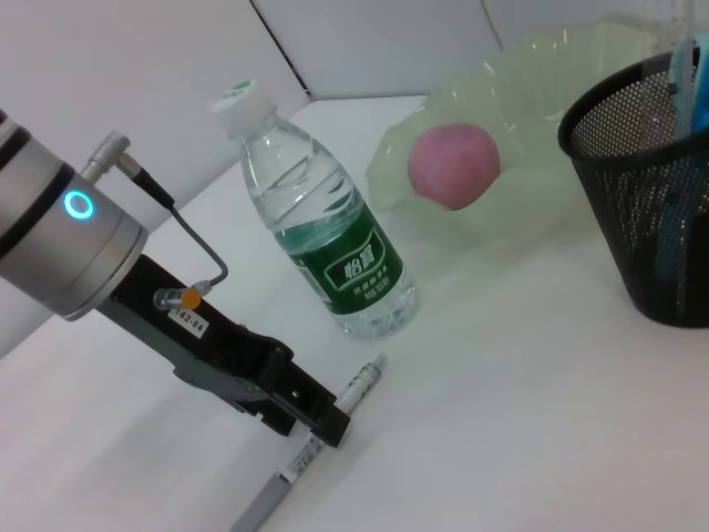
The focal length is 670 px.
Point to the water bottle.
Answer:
[325, 227]

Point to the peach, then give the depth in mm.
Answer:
(452,164), 470 mm

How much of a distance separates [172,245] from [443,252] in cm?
41.1

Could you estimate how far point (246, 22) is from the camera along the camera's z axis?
2.882 feet

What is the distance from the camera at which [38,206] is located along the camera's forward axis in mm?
271

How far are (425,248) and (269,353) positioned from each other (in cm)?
19.8

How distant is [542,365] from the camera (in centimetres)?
35.2

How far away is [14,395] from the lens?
0.68m

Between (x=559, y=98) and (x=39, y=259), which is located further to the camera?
(x=559, y=98)

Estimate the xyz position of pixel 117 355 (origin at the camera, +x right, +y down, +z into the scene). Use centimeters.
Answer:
(-22.7, 8.1, 62.6)

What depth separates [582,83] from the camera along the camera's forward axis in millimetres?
510

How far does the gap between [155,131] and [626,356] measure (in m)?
0.68

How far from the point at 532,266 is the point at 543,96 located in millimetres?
184

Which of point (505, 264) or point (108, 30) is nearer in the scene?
point (505, 264)

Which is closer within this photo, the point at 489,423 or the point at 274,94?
the point at 489,423

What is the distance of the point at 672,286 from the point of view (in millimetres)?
312

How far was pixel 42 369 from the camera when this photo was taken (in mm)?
691

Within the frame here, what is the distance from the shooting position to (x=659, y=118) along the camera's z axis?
330 mm

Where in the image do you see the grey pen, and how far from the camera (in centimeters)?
(357, 389), 40.3 centimeters

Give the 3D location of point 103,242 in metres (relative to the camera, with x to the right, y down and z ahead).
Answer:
(-0.110, -0.011, 0.288)
